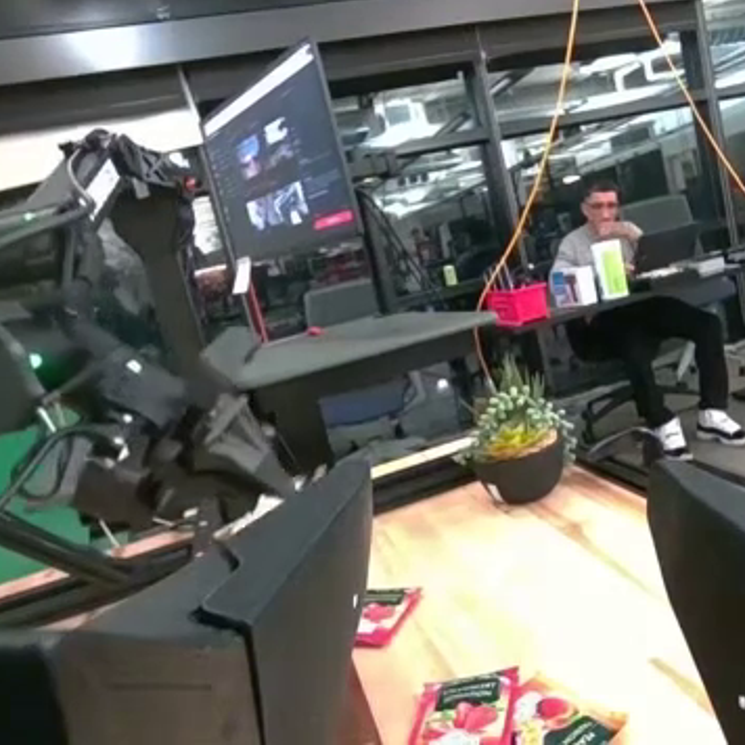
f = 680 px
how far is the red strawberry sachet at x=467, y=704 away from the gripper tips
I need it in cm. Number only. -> 34.7
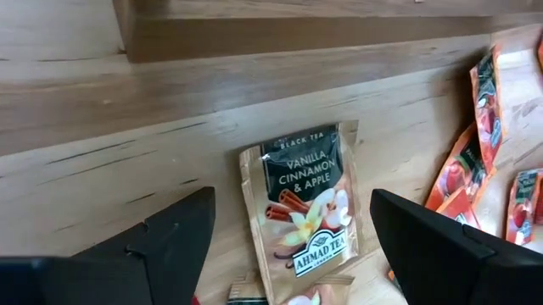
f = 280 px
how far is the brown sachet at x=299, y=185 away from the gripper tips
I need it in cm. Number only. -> 1.8
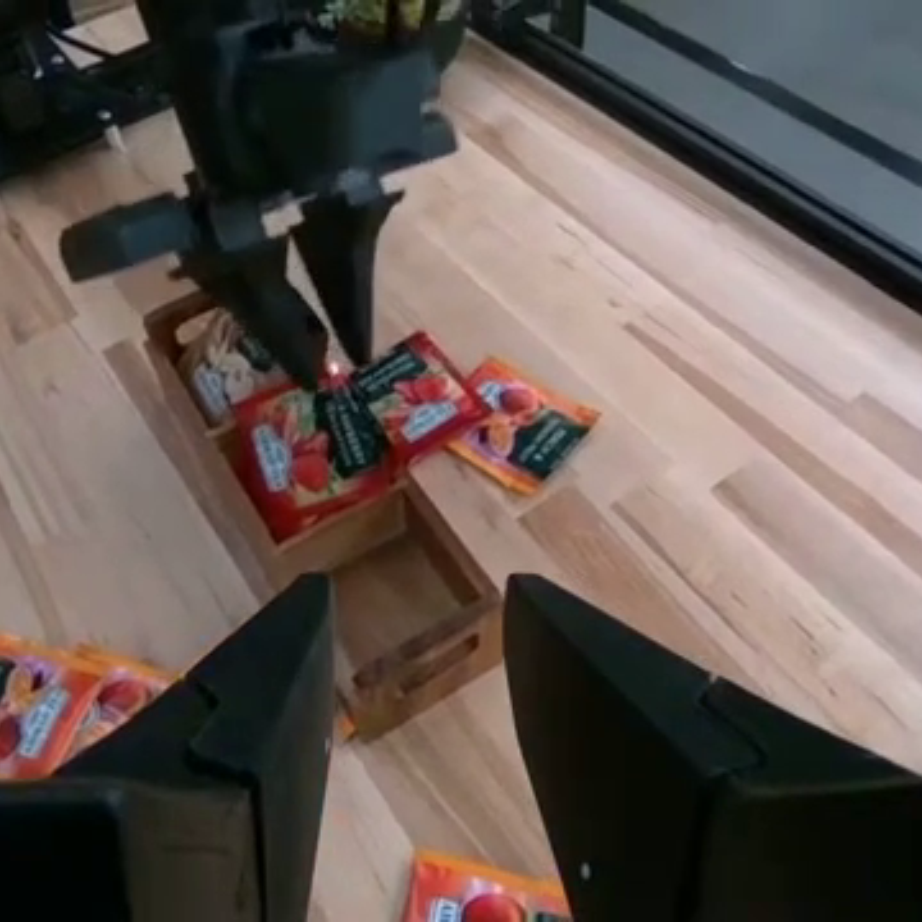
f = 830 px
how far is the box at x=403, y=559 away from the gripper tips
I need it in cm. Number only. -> 30.8
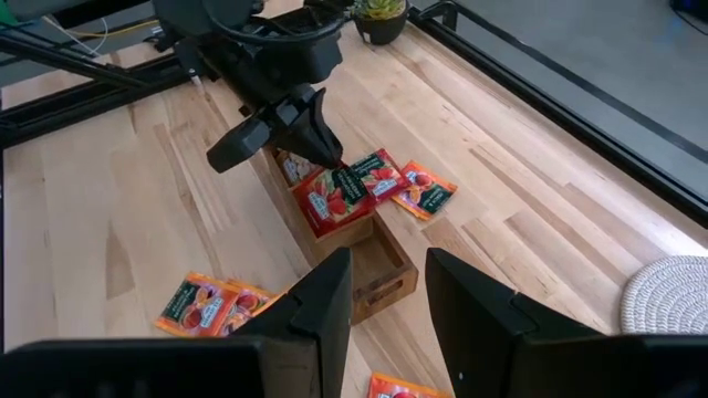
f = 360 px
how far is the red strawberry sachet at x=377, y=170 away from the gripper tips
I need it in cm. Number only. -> 37.4
